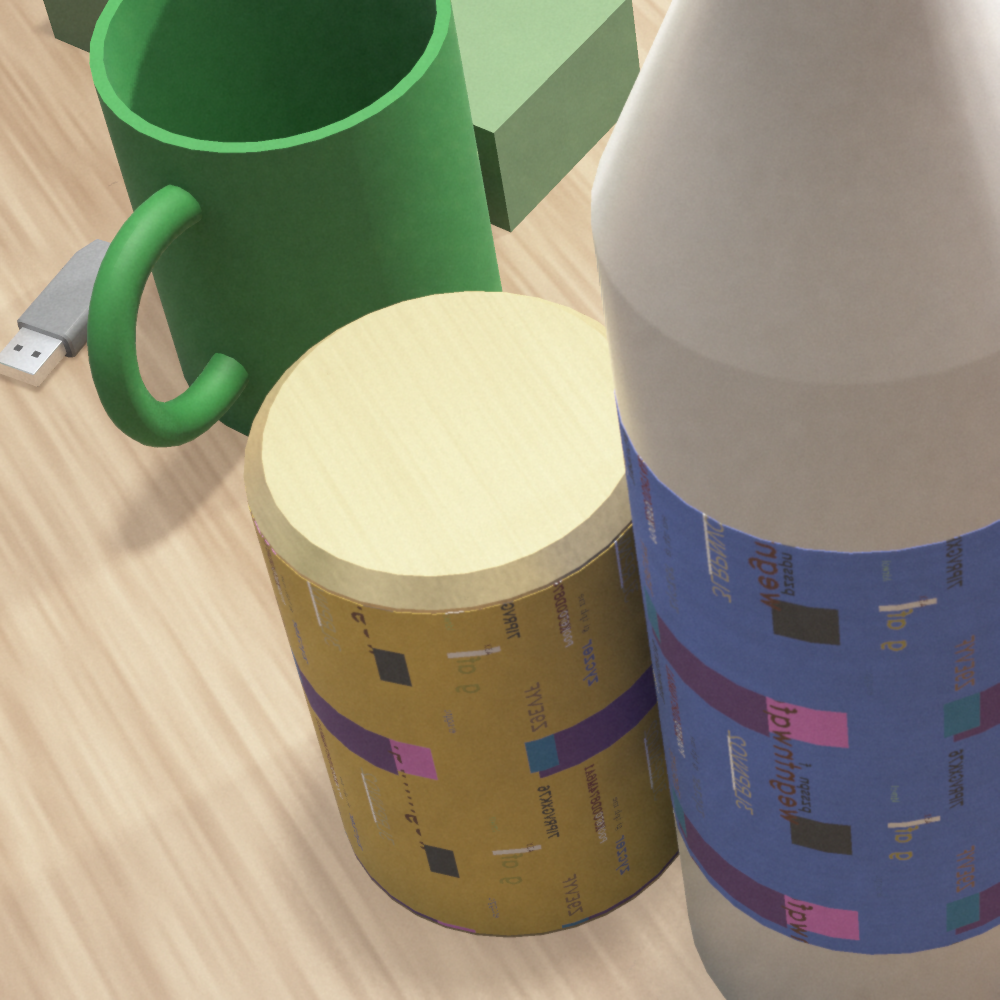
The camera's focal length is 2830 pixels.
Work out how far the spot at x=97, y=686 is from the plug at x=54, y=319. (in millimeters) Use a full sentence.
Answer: In the real scene, the spot at x=97, y=686 and the plug at x=54, y=319 are separated by 106 mm, point to point.
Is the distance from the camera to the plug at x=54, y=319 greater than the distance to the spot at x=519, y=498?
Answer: yes
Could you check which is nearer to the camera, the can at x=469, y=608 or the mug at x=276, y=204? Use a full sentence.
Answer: Measured from the camera, the closer of the can at x=469, y=608 and the mug at x=276, y=204 is the can.
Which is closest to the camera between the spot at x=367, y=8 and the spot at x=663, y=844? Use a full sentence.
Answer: Of the spot at x=367, y=8 and the spot at x=663, y=844, the lower depth value goes to the spot at x=663, y=844.
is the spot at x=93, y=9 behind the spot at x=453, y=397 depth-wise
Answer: yes
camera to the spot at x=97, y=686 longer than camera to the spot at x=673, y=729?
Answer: yes
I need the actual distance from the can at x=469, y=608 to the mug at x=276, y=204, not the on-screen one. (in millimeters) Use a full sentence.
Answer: The distance separating the can at x=469, y=608 and the mug at x=276, y=204 is roughly 145 mm.
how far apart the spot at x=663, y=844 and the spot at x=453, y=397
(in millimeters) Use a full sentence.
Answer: Measured in 3D, the distance from the spot at x=663, y=844 to the spot at x=453, y=397 is 106 mm.
